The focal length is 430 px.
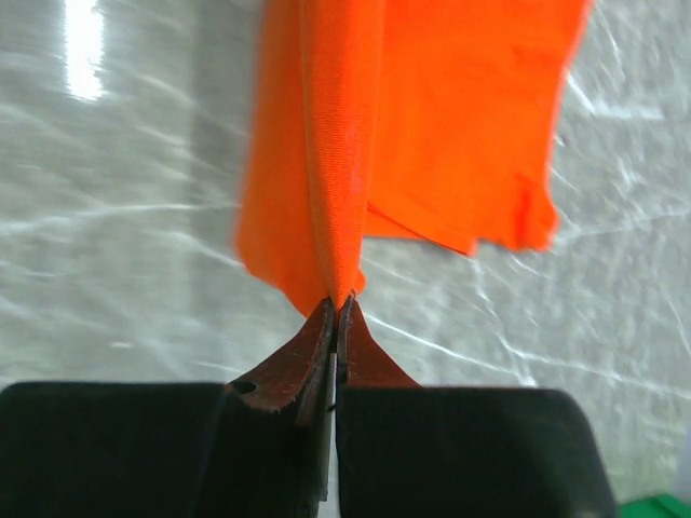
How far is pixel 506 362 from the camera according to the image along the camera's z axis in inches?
15.81

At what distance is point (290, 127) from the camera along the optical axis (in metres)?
0.260

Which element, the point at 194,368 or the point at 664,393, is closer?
the point at 194,368

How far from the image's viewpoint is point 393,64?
0.961ft

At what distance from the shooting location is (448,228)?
0.332m

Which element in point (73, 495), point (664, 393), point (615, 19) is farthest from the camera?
point (664, 393)

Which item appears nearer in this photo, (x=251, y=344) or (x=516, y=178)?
(x=251, y=344)

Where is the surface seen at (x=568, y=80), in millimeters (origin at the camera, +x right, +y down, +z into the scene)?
(183, -151, 360)

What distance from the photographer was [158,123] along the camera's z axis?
263 mm

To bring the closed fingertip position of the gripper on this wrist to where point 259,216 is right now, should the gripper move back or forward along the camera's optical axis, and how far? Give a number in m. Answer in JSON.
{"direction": "forward", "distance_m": 0.132}

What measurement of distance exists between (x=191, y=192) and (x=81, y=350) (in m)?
0.125

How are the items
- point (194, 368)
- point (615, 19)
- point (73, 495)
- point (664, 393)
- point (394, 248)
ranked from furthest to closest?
point (664, 393), point (615, 19), point (394, 248), point (194, 368), point (73, 495)

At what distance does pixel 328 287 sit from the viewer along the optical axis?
0.473ft

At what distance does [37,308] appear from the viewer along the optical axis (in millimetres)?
261

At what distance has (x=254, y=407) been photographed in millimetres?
42

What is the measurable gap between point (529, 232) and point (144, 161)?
0.975 feet

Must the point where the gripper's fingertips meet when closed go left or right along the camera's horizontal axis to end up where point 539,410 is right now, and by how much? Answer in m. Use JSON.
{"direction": "right", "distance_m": 0.020}

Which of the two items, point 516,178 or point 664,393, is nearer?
point 516,178

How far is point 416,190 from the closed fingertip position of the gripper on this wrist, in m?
0.182

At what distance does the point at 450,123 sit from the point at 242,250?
0.175 m

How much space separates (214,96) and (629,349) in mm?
479

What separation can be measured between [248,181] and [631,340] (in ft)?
1.418

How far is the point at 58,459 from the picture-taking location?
0.030 metres

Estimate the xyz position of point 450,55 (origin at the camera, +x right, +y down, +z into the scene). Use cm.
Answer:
(7.0, -14.5, 30.4)

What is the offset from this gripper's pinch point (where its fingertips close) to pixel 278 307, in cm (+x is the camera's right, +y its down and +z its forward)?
(-5.1, 1.9, 16.5)

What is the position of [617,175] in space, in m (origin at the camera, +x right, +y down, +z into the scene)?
(0.250, -0.078, 0.401)

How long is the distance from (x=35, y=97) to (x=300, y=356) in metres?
0.252
